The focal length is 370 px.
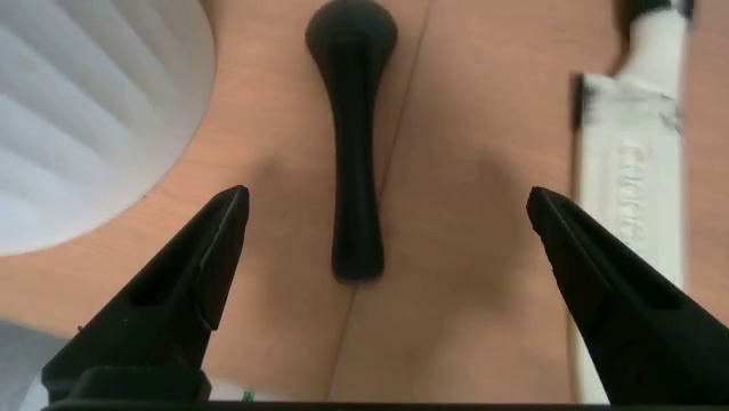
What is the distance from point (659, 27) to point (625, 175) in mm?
91

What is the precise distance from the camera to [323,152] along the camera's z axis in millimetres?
170

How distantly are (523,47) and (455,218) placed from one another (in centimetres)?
10.6

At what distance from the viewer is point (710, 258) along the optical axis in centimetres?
16.5

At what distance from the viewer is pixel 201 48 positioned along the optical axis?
16.9 cm

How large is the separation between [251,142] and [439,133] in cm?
8.8

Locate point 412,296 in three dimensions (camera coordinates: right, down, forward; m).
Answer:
(0.020, 0.038, 0.153)

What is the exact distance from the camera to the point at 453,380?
14.4 cm

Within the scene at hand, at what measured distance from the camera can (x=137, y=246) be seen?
157mm

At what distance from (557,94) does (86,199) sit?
0.720 ft

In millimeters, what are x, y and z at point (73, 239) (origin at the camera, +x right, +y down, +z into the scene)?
(-125, 14, 158)

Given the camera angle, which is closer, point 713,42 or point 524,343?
point 524,343

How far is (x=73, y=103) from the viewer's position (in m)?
0.120

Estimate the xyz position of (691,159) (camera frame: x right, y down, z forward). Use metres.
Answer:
(0.160, -0.023, 0.180)

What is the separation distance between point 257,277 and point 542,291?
119mm

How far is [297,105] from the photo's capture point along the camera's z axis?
0.176 m

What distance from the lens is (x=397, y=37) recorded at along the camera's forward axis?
0.191 metres

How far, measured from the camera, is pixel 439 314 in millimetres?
151

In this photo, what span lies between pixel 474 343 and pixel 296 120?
0.124 m

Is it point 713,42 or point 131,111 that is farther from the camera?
point 713,42
